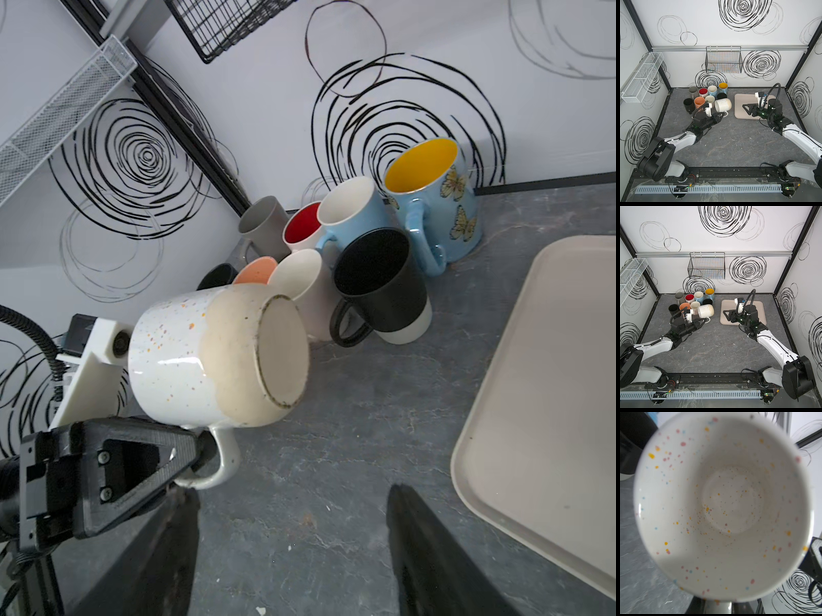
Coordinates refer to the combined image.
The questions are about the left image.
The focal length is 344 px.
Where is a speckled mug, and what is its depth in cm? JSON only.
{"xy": [222, 354], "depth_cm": 18.9}
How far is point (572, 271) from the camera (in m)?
0.33
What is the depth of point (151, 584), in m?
0.06
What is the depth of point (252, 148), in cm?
73.2
